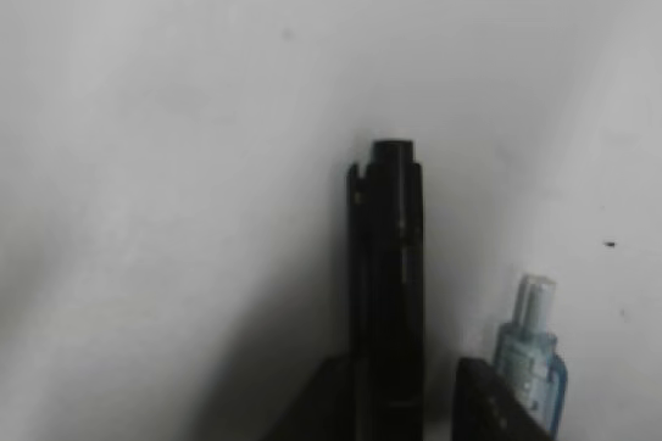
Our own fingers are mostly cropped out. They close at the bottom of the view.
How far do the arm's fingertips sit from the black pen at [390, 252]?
~0.035 m

